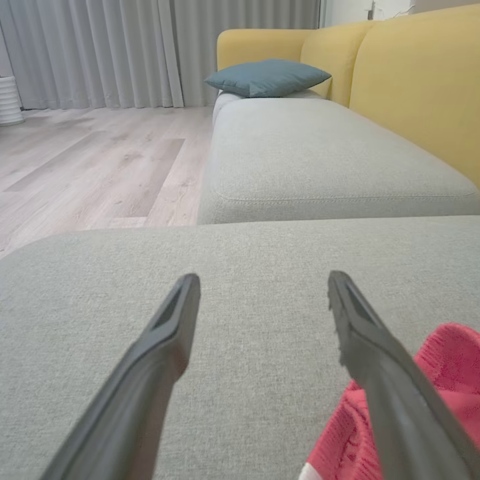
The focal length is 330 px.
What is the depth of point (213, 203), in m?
0.61
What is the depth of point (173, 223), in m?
1.21
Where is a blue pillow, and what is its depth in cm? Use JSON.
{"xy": [275, 77], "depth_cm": 152.2}
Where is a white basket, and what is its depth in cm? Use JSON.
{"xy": [9, 115], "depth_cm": 262.1}
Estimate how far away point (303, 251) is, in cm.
34.9
